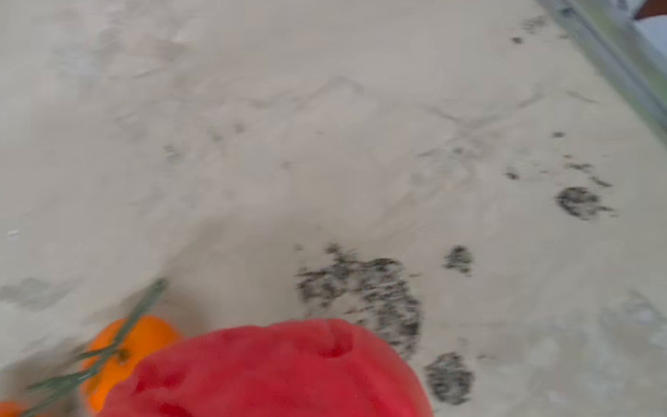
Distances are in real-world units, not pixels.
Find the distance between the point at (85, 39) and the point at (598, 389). ~11.9 in
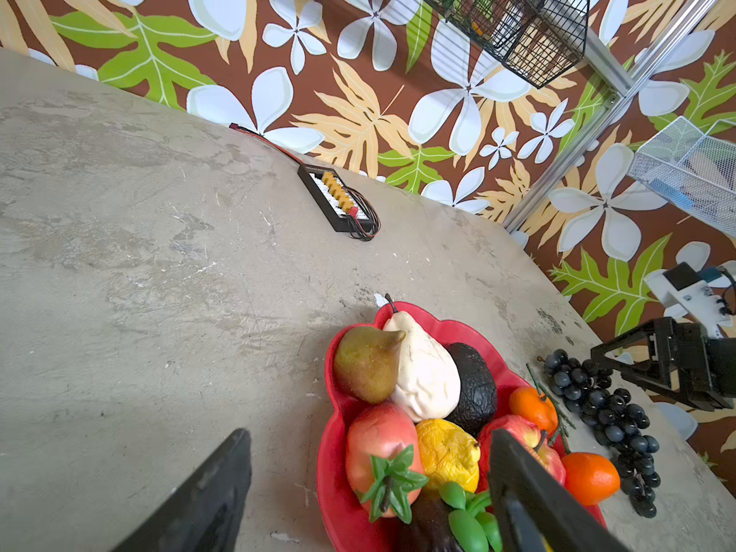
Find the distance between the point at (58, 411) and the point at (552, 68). ~30.8 in
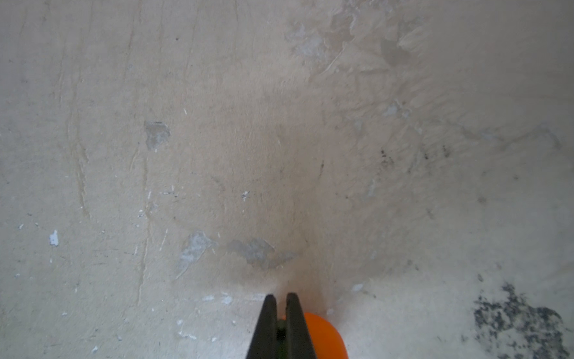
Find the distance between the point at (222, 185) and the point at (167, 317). ~3.1 in
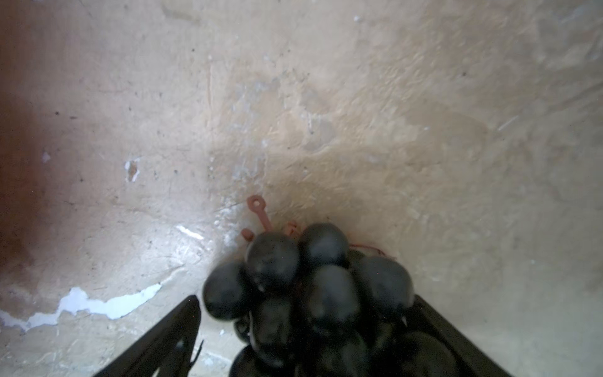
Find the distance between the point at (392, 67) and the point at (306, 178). ~2.2 in
